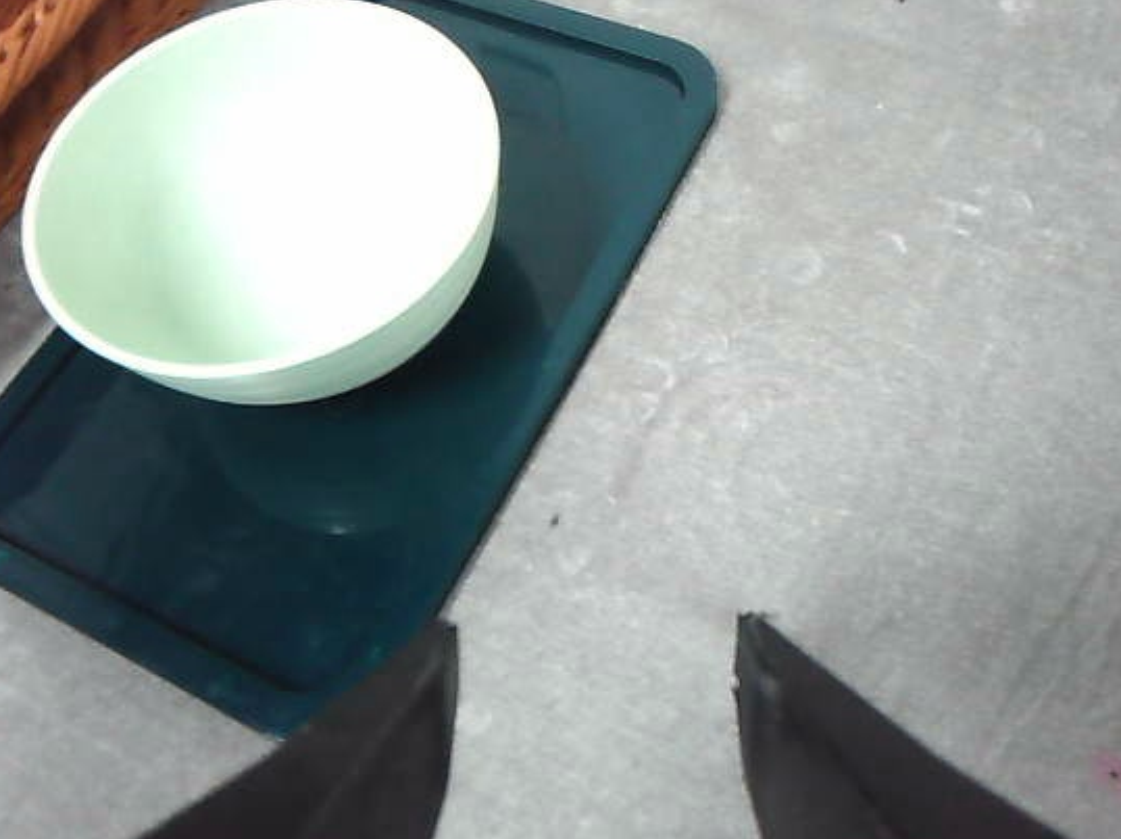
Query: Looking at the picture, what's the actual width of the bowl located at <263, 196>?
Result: 13.4 centimeters, roughly.
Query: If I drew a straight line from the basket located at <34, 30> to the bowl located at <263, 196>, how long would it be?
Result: Roughly 8.5 centimeters in a straight line.
